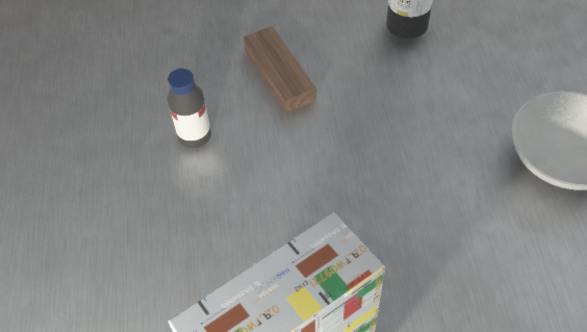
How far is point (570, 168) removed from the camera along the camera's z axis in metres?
0.83

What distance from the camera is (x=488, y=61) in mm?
946

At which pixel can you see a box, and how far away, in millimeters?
(284, 331), 486 millimeters

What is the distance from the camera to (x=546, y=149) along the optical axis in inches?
33.52

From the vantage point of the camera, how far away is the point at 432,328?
72.4cm

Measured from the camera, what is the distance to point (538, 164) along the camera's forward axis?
83.8 cm

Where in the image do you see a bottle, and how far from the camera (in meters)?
(187, 109), 0.818 meters

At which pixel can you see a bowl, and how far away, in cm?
[573, 141], 85.8 cm

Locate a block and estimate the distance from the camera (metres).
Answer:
(280, 69), 0.919 metres

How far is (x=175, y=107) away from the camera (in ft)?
2.68

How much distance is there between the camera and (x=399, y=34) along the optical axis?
0.98 m
